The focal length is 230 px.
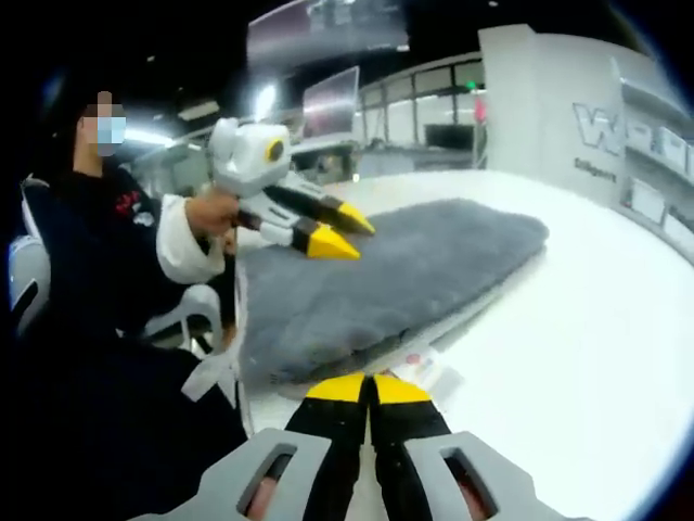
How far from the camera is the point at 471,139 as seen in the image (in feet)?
7.52

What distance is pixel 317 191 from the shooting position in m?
0.25

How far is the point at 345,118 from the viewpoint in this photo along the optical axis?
58.5cm

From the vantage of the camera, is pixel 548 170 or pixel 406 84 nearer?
pixel 548 170

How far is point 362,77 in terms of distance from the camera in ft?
12.96

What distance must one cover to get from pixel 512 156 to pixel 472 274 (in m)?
2.69

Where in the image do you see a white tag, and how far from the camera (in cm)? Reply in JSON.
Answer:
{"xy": [428, 369], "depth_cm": 12.4}

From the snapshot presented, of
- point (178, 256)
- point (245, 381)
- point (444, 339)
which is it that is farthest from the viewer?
point (178, 256)

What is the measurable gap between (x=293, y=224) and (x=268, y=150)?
77 millimetres

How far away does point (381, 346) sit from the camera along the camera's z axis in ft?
0.44

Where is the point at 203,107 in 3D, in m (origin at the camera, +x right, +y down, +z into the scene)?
(-3.255, -3.340, 2.942)

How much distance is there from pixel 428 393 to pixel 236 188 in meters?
0.23

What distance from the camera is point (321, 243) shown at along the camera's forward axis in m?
0.20

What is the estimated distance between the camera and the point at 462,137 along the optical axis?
244.9 centimetres

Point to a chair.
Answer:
[34, 283]

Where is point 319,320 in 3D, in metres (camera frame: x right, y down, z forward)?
(-0.028, 0.033, 0.146)

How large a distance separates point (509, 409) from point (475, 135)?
113.29 inches

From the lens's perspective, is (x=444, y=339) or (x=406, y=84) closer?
(x=444, y=339)

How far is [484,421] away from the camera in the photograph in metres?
0.09

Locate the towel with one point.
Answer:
(412, 266)
